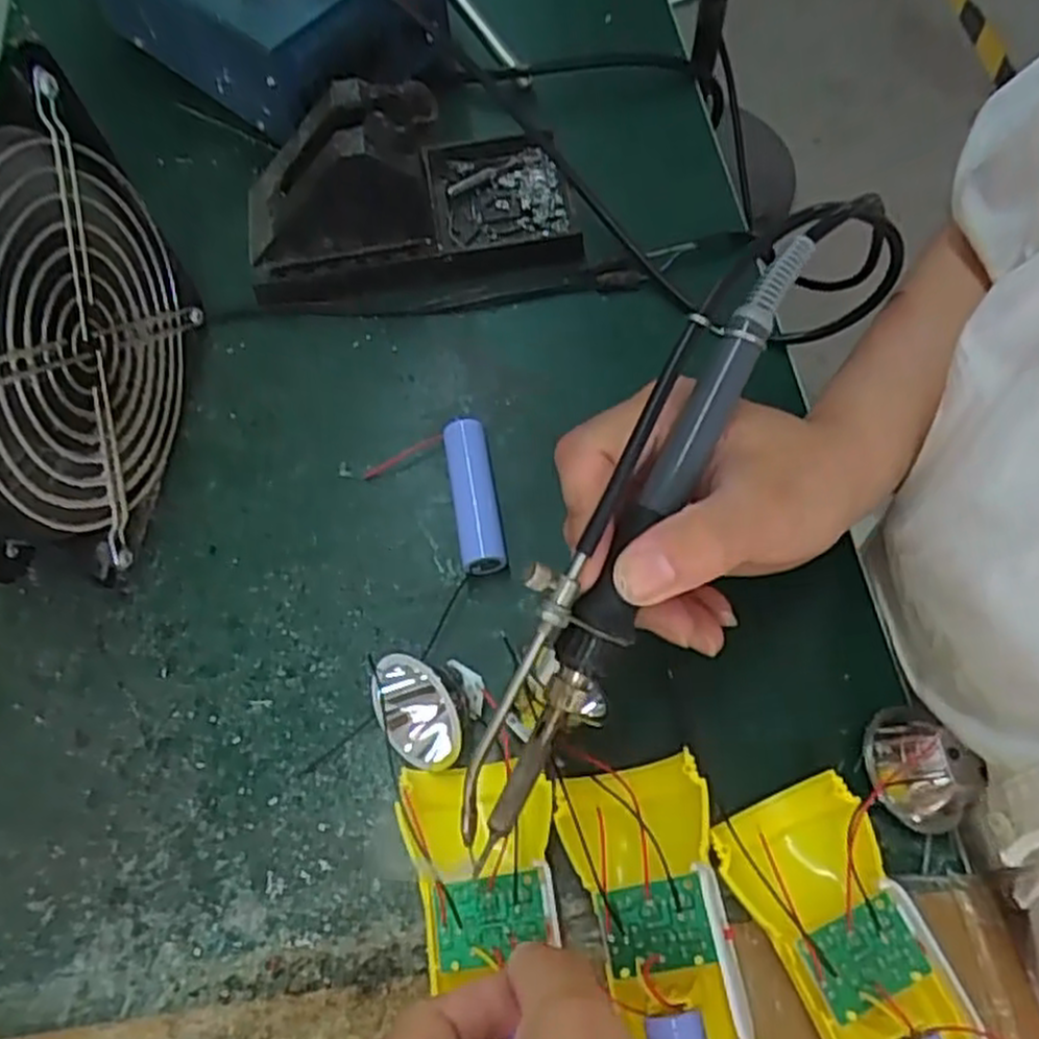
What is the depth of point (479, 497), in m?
0.329
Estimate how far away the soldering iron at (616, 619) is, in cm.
24.2
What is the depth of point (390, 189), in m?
0.328
